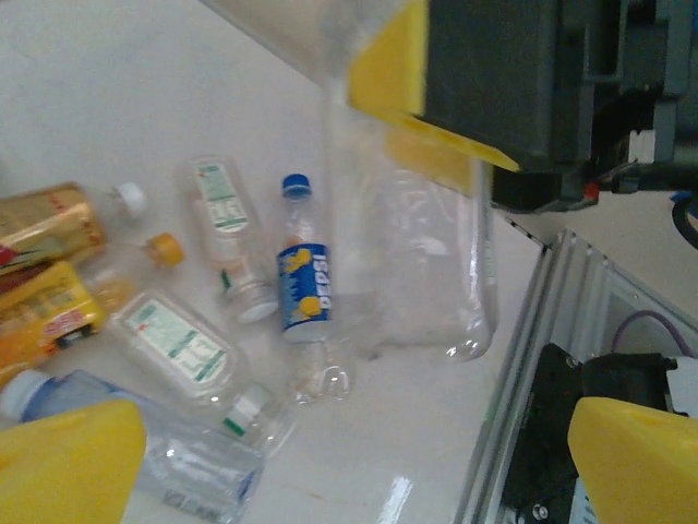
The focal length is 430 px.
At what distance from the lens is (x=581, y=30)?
0.113 meters

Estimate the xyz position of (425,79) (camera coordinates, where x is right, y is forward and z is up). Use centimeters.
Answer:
(2.2, 12.1, 5.2)

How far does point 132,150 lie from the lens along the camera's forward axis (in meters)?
0.451

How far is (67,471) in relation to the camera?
7.1 centimetres

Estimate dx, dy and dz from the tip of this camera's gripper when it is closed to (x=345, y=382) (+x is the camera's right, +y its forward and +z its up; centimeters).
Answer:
(-0.5, 26.9, -6.7)

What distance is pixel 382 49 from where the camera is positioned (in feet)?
0.437

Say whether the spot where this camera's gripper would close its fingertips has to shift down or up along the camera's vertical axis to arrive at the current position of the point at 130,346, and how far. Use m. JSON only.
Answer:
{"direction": "down", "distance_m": 0.027}

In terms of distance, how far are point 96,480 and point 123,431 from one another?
0.034ft

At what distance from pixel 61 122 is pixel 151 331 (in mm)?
272

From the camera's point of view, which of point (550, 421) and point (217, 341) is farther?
point (550, 421)

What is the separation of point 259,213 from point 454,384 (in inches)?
10.93

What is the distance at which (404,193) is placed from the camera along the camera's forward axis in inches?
5.87

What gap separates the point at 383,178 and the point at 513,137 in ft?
0.157

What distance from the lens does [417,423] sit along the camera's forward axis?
41.4 cm

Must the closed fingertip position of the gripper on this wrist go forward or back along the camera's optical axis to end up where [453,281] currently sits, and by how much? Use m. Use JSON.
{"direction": "forward", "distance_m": 0.051}

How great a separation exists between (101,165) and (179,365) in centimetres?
24.3

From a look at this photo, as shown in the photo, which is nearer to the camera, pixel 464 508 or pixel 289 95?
pixel 464 508

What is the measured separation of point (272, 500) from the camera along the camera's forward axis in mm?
341

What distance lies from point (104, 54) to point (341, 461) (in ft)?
1.700

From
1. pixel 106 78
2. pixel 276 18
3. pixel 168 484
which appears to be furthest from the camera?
pixel 276 18

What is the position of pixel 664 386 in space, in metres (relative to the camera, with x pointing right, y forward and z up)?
(0.250, 0.337, -0.100)

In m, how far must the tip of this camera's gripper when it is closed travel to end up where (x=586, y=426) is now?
0.048

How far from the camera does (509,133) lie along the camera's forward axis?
0.381 feet

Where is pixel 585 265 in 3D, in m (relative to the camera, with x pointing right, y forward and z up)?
(0.342, 0.618, -0.006)

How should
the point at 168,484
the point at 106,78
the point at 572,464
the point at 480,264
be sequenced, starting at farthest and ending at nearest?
the point at 106,78 → the point at 572,464 → the point at 168,484 → the point at 480,264

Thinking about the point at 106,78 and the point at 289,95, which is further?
the point at 289,95

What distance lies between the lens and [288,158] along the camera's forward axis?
52.0 cm
